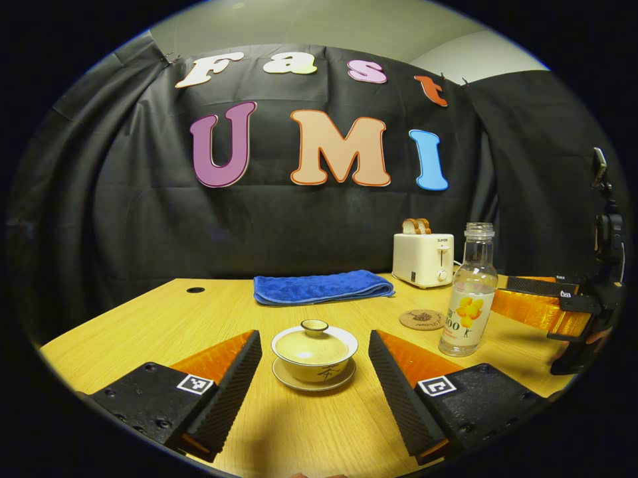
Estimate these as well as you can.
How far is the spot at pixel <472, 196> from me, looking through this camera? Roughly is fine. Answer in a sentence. The camera depth at the spot at pixel <472, 196> is 67 cm.
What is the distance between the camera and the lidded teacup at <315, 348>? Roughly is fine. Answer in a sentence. Relative to the camera, the lidded teacup at <315, 348> sits at a depth of 17 cm.
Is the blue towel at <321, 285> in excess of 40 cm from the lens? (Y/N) Y
